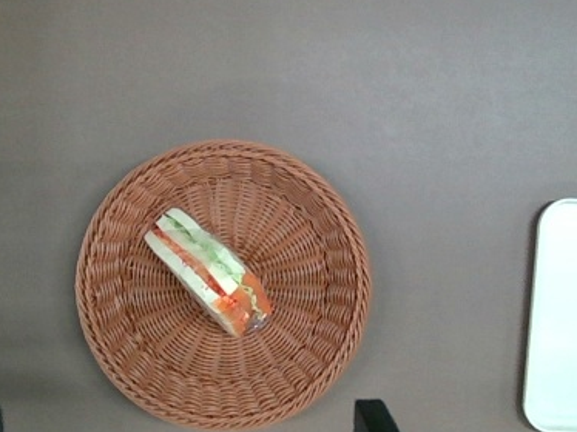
<question>width of the basket?
(a) 29.5 centimeters (b) 116.2 centimeters (c) 58.5 centimeters (d) 230.7 centimeters</question>
<answer>a</answer>
<question>Do you know how wide the sandwich is?
(a) 7.6 centimeters (b) 5.1 centimeters</question>
<answer>b</answer>
<question>what is distance of the sandwich to the camera
(a) 35.7 centimeters (b) 53.6 centimeters (c) 80.4 centimeters</question>
<answer>b</answer>
<question>How much length does the sandwich have?
(a) 15.0 centimeters (b) 22.3 centimeters (c) 10.0 centimeters (d) 33.4 centimeters</question>
<answer>a</answer>
